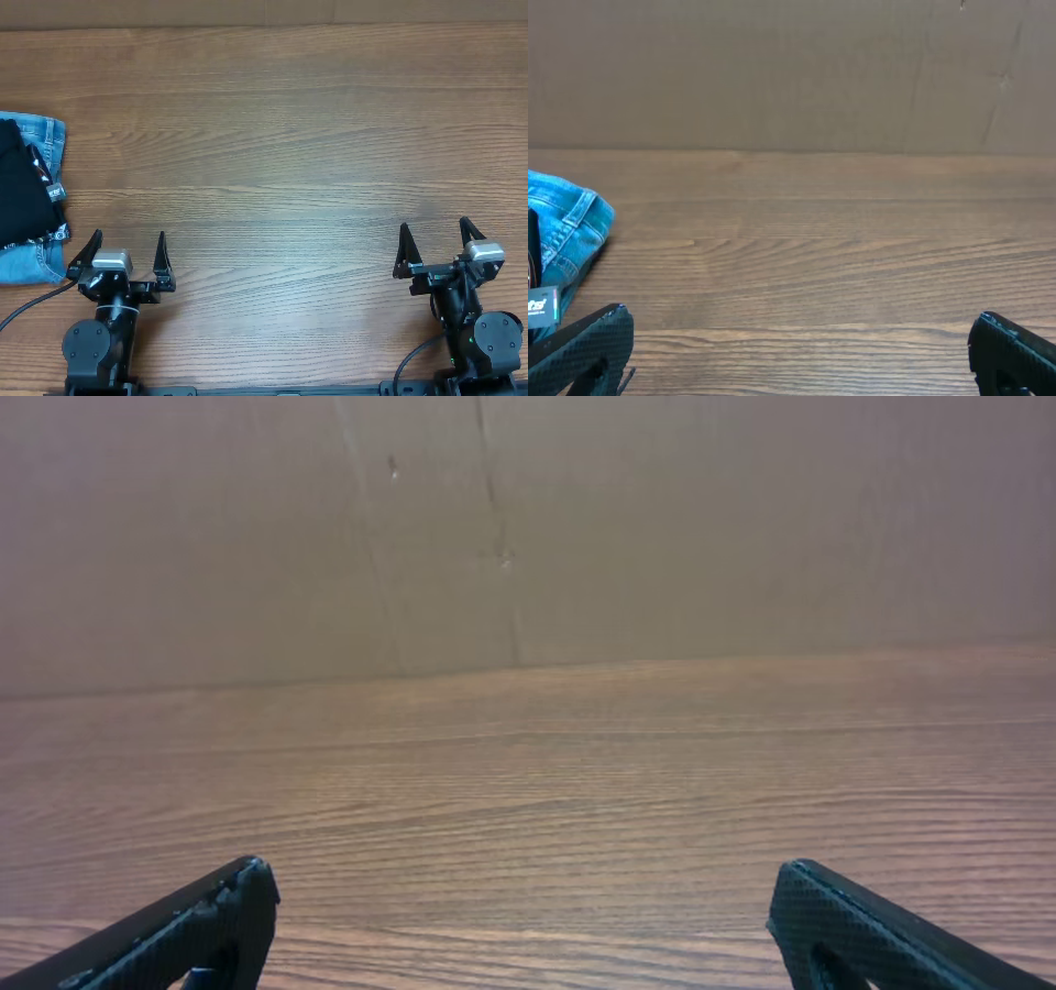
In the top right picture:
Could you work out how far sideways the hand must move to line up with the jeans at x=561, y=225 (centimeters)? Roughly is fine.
left 21 centimeters
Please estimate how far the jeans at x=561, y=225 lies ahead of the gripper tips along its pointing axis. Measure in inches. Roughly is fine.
8 inches
